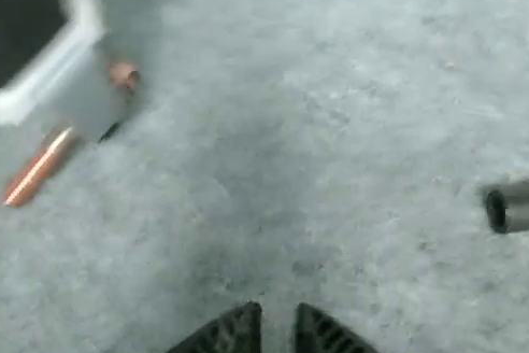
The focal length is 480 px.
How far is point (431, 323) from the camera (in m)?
0.170
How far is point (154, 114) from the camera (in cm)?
21.9
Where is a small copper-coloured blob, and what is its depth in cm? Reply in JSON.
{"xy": [41, 166], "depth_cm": 19.4}
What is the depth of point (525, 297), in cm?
17.5
